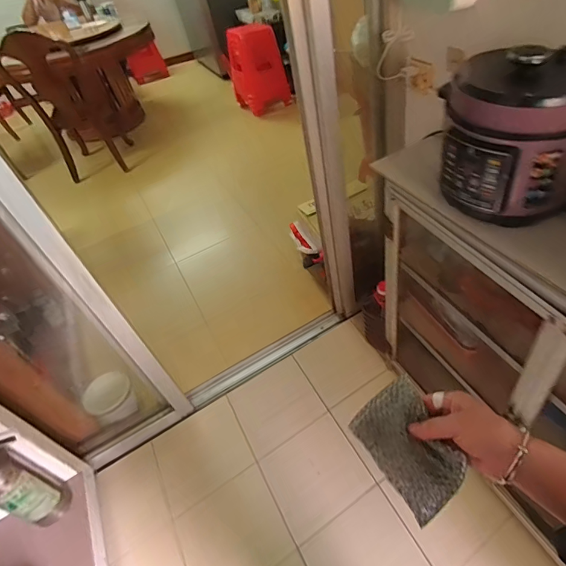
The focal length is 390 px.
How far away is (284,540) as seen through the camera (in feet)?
4.002

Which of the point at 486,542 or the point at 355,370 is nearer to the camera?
the point at 486,542

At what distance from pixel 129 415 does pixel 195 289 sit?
2.024 ft

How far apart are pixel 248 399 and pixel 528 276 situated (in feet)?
3.794

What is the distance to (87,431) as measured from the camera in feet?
4.889

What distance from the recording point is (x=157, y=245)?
2130 mm

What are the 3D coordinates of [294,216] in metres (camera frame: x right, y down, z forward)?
(0.069, -0.363, 2.094)

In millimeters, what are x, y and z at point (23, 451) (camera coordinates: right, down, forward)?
(-642, 413, 1159)

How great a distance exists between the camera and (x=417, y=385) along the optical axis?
1.339 meters

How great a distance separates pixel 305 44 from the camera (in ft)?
3.084

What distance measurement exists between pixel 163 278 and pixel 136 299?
0.168 meters

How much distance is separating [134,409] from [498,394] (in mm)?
1220

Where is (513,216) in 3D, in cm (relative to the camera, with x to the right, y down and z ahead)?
(45.5, -13.2, 70.9)

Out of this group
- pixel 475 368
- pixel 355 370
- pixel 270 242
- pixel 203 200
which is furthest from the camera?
pixel 203 200

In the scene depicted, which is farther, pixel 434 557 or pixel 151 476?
pixel 151 476

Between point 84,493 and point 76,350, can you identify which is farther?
point 76,350

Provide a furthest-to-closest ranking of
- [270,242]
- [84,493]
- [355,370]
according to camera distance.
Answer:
[270,242]
[355,370]
[84,493]

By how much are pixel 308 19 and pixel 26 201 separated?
2.464ft

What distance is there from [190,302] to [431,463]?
1584 millimetres

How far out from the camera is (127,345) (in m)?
1.233

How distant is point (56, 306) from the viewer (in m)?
1.824

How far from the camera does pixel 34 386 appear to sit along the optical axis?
1381 mm

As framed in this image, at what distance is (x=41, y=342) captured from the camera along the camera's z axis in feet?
5.944
